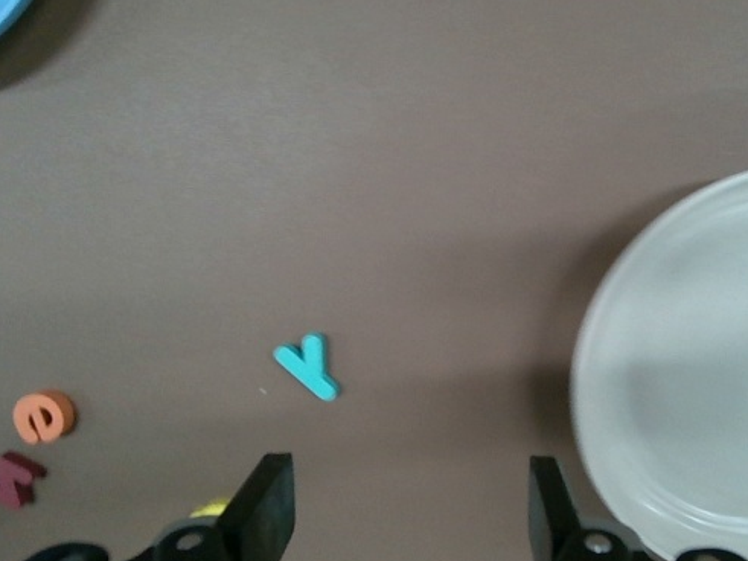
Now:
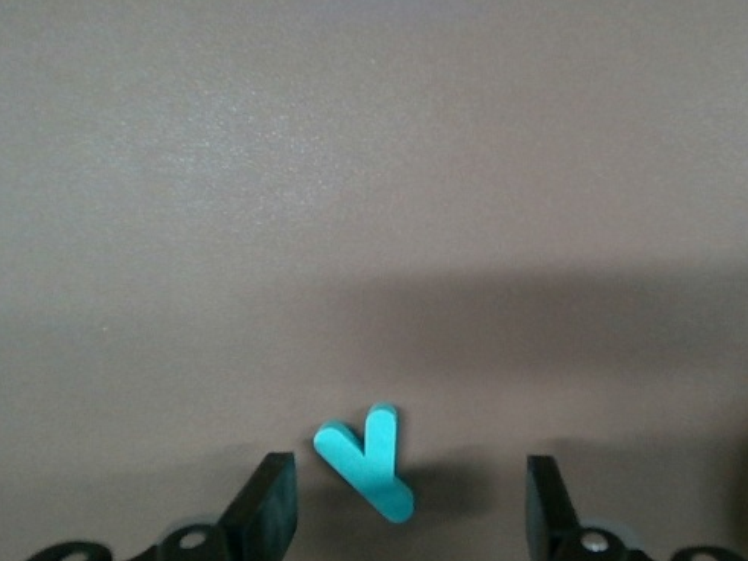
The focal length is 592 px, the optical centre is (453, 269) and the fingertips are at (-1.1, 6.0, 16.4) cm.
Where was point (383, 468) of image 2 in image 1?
[315, 369]
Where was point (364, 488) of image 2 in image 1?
[305, 381]
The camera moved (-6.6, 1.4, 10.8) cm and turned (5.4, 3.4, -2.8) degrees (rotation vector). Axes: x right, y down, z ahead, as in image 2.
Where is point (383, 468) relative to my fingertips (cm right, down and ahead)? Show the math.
Match in image 1: (315, 369)
Lens distortion: small
With the camera's turn undone = (315, 369) rotated by (-5.4, -3.4, 2.8) degrees = (268, 422)
Parallax in x = 268 - 383 = -115 px
Pixels from centre = 268 - 453 = -185 px
Depth = (focal length * move right - pixels from centre * move ahead) / parallax = (592 * (-6.6) - (-185) * 10.8) / (-115) = (-3907.2 - (-1998)) / (-115) = -1909.2 / (-115) = 16.6 cm
Right of the camera = (x - centre x) * depth / focal length = (383 - 453) * 16.6 / 592 = -2.0 cm
Down from the camera = (y - centre y) * depth / focal length = (468 - 269) * 16.6 / 592 = 5.6 cm
Offset = (right, down, depth) - fingertips = (-2.0, 5.6, 16.6) - (-1.1, 6.0, 16.4) = (-0.9, -0.4, 0.2) cm
Between the fingers? yes
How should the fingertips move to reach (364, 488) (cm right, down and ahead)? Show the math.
Match in image 1: (305, 381)
Lens distortion: small
With the camera's turn undone = (305, 381) rotated by (-5.4, -3.4, 2.8) degrees = (256, 434)
Parallax in x = 256 - 364 = -108 px
Pixels from centre = 256 - 453 = -197 px
Depth = (focal length * move right - pixels from centre * move ahead) / parallax = (592 * (-6.6) - (-197) * 10.8) / (-108) = (-3907.2 - (-2127.6)) / (-108) = -1779.6 / (-108) = 16.5 cm
Right of the camera = (x - centre x) * depth / focal length = (364 - 453) * 16.5 / 592 = -2.5 cm
Down from the camera = (y - centre y) * depth / focal length = (488 - 269) * 16.5 / 592 = 6.1 cm
Offset = (right, down, depth) - fingertips = (-2.5, 6.1, 16.5) - (-1.1, 6.0, 16.4) = (-1.4, 0.1, 0.1) cm
Between the fingers? yes
